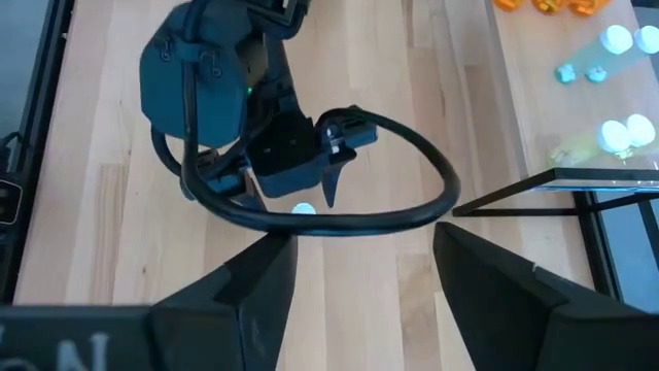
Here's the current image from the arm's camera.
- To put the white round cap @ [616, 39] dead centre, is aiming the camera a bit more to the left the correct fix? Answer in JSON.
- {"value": "no"}
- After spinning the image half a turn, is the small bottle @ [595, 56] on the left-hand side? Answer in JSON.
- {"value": "yes"}
